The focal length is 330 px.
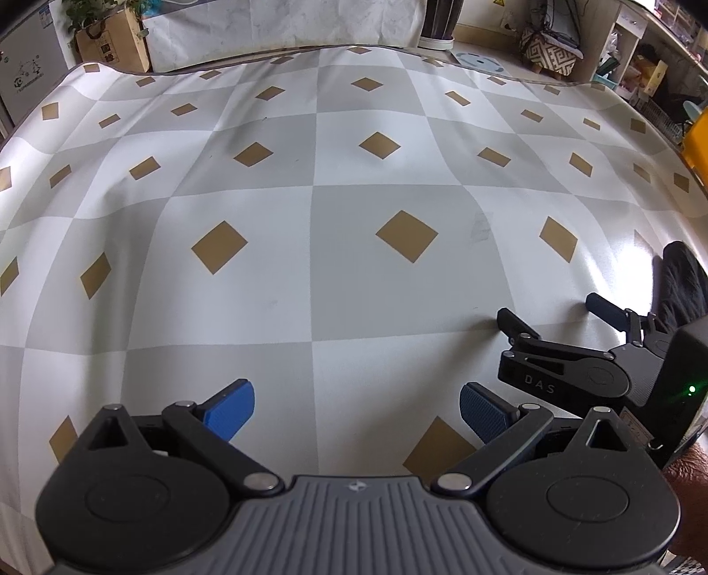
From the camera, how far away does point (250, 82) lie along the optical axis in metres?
0.514

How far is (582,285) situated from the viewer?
0.898ft

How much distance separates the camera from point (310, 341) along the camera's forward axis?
0.239m

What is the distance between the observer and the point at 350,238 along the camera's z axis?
0.921 ft

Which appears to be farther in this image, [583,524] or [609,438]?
[609,438]

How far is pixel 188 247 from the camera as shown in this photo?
0.273 meters

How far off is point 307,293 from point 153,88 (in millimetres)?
674

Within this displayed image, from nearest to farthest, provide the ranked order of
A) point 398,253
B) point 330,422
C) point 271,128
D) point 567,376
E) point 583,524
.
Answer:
1. point 583,524
2. point 567,376
3. point 330,422
4. point 398,253
5. point 271,128

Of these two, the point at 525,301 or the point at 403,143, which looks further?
the point at 403,143

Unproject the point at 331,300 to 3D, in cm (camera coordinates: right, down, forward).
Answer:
(-1.9, -0.5, 25.4)

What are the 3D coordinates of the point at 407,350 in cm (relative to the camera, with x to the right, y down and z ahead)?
(3.8, 3.2, 23.9)

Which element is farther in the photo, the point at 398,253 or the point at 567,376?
the point at 398,253

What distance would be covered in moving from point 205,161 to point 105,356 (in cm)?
28.4

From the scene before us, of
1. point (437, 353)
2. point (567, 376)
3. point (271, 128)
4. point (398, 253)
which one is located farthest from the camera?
point (271, 128)

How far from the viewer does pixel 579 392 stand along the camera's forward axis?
0.152m

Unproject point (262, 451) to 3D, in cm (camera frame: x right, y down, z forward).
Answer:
(-6.3, 9.7, 20.1)

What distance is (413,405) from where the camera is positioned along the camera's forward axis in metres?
0.221

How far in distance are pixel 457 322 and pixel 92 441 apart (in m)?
0.242

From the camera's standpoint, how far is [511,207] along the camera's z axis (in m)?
0.314

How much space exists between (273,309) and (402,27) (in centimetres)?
149.6

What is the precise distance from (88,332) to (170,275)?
0.381 ft

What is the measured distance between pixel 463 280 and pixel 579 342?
12.4cm

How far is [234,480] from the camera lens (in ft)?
0.197
